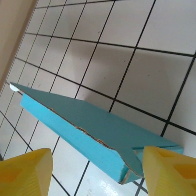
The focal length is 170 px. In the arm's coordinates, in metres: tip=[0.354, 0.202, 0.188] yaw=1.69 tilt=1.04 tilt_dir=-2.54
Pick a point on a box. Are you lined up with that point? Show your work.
Box: pixel (98, 130)
Going straight down, the gripper lands at: (140, 158)
Gap right in the picture ≈ -0.043 m
Gap up in the picture ≈ 0.028 m
Picture right, in the arm's axes = (cos(yaw), sin(yaw)) = (cos(1.69), sin(1.69)) = (-0.119, 0.993)
Picture up, in the arm's axes = (-sin(yaw), cos(yaw)) = (-0.993, -0.119)
Move = gap right × picture right + gap up × picture up = -0.043 × (-0.119, 0.993) + 0.028 × (-0.993, -0.119) = (-0.023, -0.046) m
New position = tip + move = (0.354, 0.202) + (-0.023, -0.046) = (0.331, 0.156) m
Length of the move = √((-0.023)² + (-0.046)²) = 0.051 m
Lined up (within 0.02 m)? 0.051 ≥ 0.02, so no
